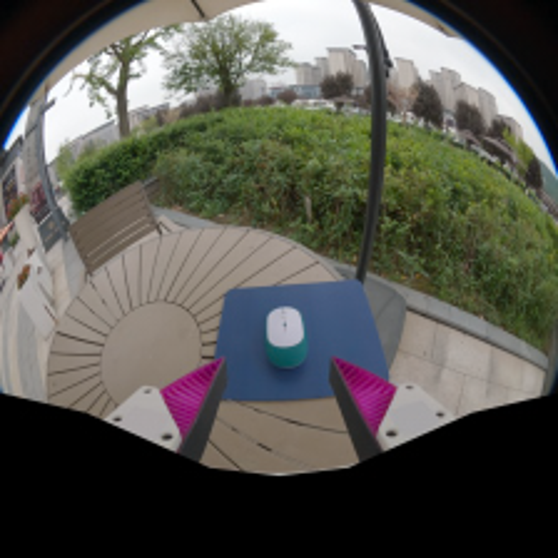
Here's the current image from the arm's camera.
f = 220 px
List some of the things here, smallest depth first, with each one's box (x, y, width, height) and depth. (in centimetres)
1. white and teal mouse: [267, 306, 39, 63], 30.7 cm
2. blue mouse pad: [214, 279, 175, 122], 34.2 cm
3. brown slatted chair: [70, 182, 97, 95], 83.7 cm

